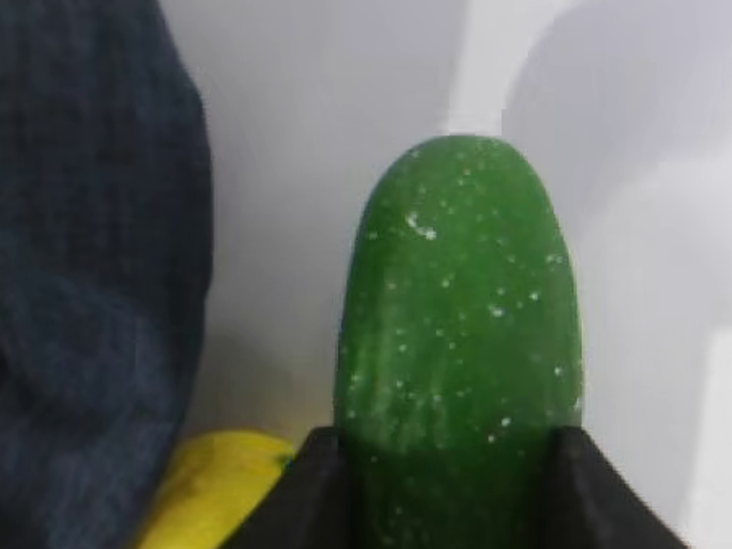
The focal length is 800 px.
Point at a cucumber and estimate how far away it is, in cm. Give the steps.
Location: (459, 360)
Opposite edges: (344, 435), (548, 439)
Size in the image = sqrt((548 - 344)^2 + (439 - 435)^2) = 204 px
Actual size: about 2.8 cm
Depth = focal length * actual size / size in the image = 800 * 2.8 / 204 = 11.0 cm
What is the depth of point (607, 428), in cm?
17.4
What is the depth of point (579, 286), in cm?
17.3
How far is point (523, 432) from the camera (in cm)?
10.8
